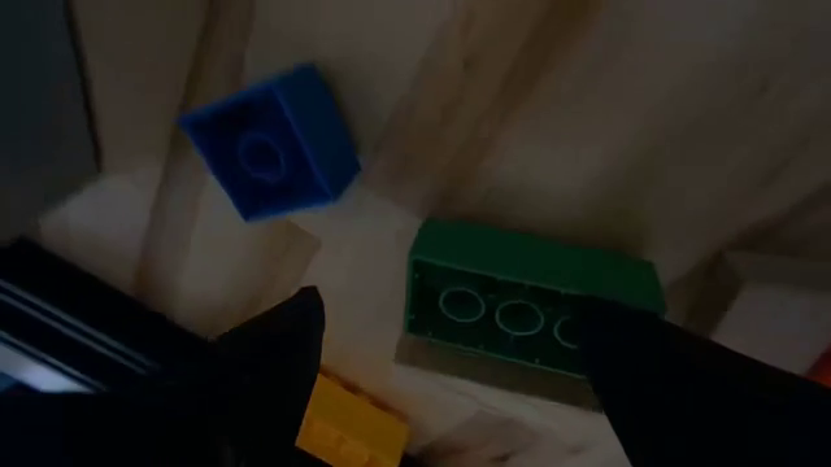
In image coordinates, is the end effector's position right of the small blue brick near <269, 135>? Yes
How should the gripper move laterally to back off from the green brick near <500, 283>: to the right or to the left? Left
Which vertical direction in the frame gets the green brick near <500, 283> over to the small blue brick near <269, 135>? Up
